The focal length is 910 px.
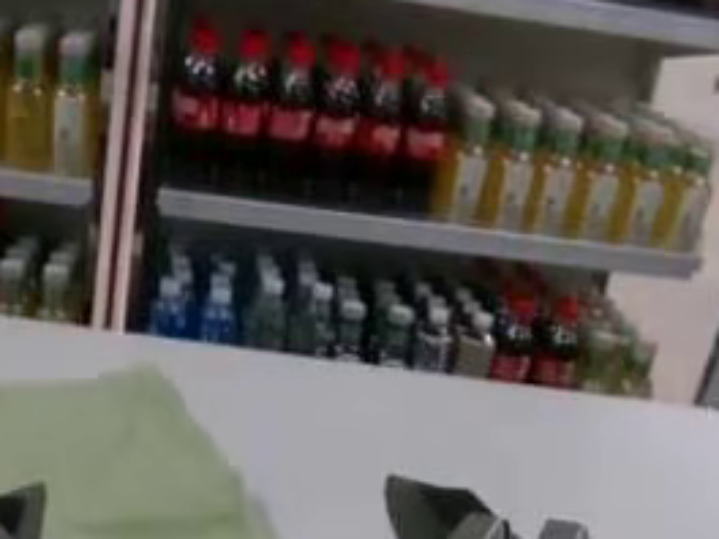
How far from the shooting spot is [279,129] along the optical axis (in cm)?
141.2

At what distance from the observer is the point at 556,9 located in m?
1.423

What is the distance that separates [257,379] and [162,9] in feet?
2.704

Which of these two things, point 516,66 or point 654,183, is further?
point 516,66

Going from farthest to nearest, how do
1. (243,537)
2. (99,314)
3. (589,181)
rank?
(589,181), (99,314), (243,537)

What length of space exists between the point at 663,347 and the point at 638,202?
0.362 meters

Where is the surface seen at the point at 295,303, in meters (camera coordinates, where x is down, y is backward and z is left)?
(0.057, -1.478, 0.108)

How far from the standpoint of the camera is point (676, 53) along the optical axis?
176.3cm

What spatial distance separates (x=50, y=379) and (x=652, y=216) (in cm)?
122.4

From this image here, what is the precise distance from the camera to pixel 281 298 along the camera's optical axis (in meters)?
1.468

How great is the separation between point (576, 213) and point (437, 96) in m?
0.296

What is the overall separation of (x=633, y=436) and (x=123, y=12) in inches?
35.86

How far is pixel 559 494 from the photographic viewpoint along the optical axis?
1.626ft

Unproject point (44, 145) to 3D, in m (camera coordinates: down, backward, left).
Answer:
(-0.190, -1.357, 0.483)

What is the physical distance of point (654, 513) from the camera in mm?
497

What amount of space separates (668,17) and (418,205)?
0.453m

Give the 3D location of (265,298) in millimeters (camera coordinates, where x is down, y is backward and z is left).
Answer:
(47, -1438, 153)

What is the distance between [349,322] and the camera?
1472 millimetres

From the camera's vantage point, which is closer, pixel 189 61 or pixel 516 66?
pixel 189 61

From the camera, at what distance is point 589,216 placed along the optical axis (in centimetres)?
152.1

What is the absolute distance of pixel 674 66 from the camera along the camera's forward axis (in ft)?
5.910

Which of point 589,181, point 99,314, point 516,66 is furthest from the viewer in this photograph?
point 516,66

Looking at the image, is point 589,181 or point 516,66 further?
point 516,66
